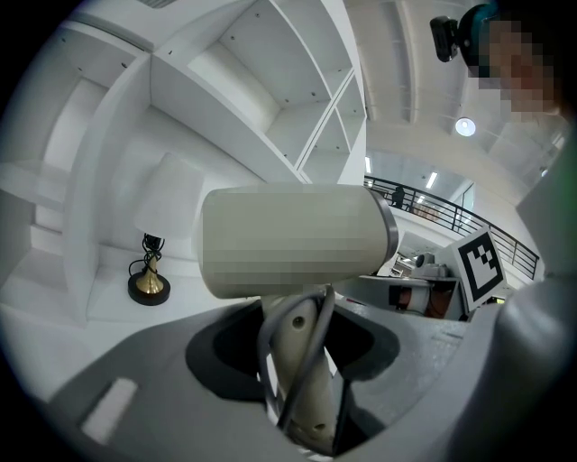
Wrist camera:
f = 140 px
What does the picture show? A fisheye view shows a cream hair dryer in front of the gripper, with white shelves, a small table lamp and a railing in the background.
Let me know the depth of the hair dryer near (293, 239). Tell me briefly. 0.078 m.
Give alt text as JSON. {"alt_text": "Fisheye view of a hair dryer near a robot gripper, with shelves and a table lamp behind it"}
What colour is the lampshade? The lampshade is white.
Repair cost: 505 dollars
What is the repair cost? 505 dollars
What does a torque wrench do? It tightens a bolt or nut to a set amount of torque.
